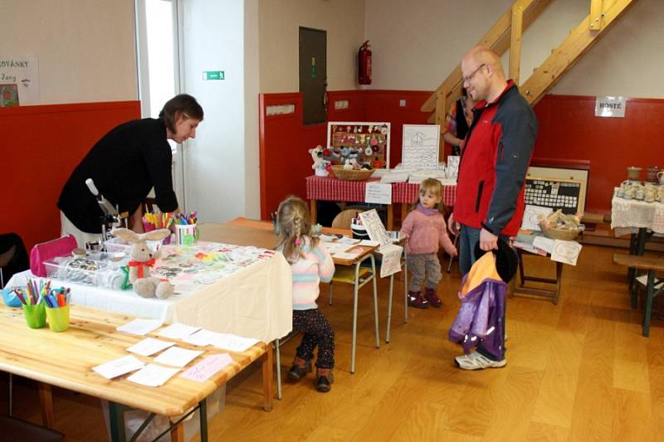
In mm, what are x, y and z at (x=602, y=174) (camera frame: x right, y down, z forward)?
(3044, -522, 7465)

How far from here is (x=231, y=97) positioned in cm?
581

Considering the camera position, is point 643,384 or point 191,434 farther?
point 643,384

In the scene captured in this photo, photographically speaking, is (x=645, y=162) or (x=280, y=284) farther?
(x=645, y=162)

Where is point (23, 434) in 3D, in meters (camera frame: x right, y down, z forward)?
(-0.99, 0.69, 2.13)

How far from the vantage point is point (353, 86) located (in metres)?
8.27

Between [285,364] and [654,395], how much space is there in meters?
2.03

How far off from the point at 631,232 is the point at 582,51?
1.80 meters

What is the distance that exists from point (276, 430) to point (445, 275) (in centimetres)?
289

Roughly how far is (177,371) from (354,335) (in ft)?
6.04

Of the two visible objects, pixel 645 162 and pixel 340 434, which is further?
pixel 645 162

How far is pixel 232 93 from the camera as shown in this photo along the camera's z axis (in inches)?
228

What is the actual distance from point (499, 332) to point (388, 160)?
253cm

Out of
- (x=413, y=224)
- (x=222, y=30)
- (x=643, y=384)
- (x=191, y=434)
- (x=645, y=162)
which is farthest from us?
(x=645, y=162)

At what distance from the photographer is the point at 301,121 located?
6.89m

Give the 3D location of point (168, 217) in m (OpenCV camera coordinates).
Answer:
(-0.84, -0.02, 3.39)

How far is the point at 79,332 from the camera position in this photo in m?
2.25

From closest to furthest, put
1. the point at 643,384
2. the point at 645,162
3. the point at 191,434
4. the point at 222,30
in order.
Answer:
the point at 191,434 < the point at 643,384 < the point at 222,30 < the point at 645,162

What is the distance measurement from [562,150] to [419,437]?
17.4 feet

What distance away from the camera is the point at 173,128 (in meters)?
3.45

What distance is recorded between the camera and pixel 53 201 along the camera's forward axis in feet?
13.6

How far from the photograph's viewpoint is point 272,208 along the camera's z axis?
21.0 ft

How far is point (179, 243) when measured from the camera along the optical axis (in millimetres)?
3352
